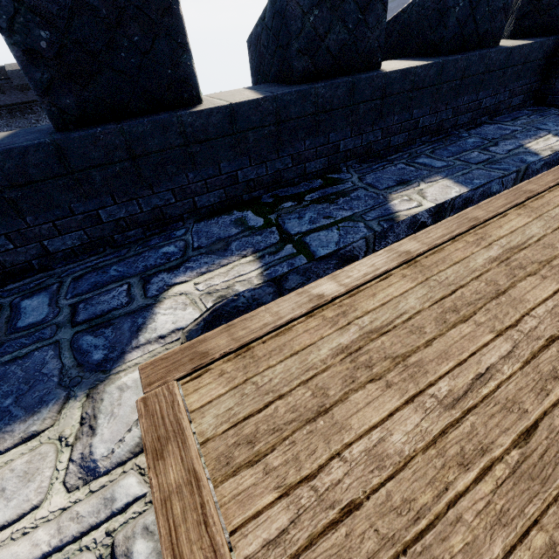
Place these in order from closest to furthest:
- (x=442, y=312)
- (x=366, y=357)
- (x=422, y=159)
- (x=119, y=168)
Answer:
(x=366, y=357) → (x=442, y=312) → (x=119, y=168) → (x=422, y=159)

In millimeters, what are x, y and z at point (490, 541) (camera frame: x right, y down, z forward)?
(777, 963, 1029)

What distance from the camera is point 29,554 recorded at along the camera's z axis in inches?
44.3

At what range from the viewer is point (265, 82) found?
12.4 ft

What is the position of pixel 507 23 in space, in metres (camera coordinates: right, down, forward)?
(4.26, -4.79, 5.22)

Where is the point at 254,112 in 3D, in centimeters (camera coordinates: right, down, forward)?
(-26, -175, 293)

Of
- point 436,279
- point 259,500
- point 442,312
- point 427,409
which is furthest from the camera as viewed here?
point 436,279

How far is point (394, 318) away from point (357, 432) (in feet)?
2.60

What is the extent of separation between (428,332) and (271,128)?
2634 millimetres

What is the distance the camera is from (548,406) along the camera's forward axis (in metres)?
1.36

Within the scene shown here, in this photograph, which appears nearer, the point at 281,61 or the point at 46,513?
the point at 46,513

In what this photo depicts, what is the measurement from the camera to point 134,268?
8.41 ft

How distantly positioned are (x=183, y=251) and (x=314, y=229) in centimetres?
129

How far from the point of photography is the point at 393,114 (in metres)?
3.85

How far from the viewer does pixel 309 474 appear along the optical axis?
49.2 inches

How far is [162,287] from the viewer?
2.31 meters

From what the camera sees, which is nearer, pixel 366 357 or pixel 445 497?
pixel 445 497

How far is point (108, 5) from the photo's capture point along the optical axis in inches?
86.7

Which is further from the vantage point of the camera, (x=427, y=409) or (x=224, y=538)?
(x=427, y=409)

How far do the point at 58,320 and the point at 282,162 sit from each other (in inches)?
109

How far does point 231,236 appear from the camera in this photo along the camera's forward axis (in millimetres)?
2826

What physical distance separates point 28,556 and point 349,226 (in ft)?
9.39

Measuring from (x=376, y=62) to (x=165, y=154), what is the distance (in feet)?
9.76
